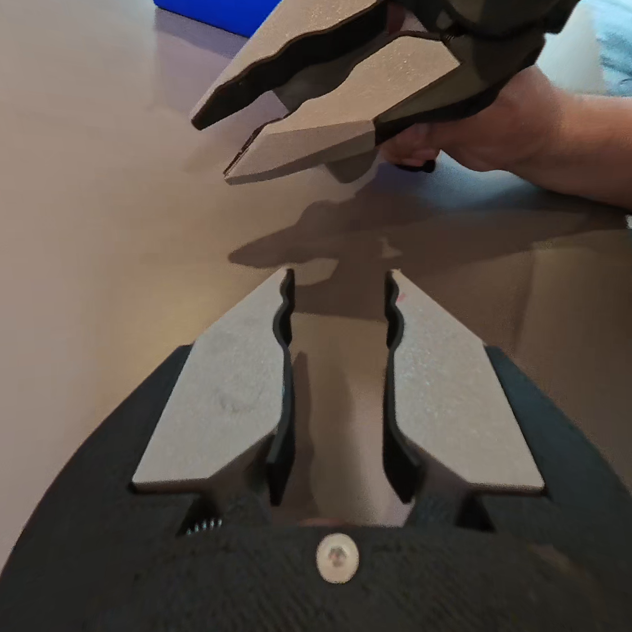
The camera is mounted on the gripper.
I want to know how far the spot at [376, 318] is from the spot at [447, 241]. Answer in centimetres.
8.3
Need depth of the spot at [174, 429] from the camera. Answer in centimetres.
7.5
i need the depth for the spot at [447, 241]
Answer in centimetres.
23.6
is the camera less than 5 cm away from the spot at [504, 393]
no
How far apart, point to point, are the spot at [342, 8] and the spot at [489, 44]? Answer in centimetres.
6.1
